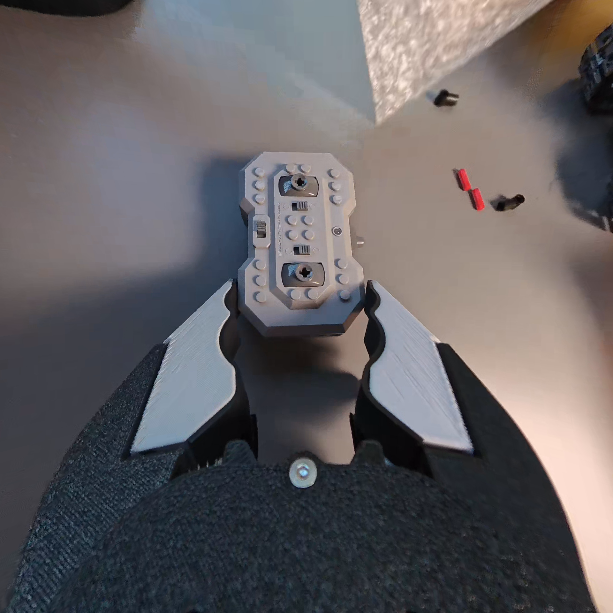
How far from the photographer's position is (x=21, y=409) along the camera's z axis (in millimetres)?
133

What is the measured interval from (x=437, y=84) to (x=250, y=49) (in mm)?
150

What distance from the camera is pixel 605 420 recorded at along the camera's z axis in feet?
0.523

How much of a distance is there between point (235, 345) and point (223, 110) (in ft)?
0.579

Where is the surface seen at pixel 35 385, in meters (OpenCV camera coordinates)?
(-0.143, 0.042, 0.135)

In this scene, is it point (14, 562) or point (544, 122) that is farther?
point (544, 122)

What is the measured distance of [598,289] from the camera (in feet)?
0.589

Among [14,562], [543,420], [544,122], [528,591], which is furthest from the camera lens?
[544,122]

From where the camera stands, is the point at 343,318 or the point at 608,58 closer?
the point at 343,318

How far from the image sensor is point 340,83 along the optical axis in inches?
7.78

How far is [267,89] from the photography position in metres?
0.190

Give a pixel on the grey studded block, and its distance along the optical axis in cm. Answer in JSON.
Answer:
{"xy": [298, 242], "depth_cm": 12.7}

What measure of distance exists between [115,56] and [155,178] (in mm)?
104

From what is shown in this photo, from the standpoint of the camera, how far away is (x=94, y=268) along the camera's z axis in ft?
0.496

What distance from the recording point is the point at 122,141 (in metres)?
0.170

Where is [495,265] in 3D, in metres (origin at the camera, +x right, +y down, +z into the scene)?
(0.130, -0.028, 0.176)

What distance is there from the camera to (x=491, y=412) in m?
0.068

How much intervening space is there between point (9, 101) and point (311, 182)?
0.212 meters
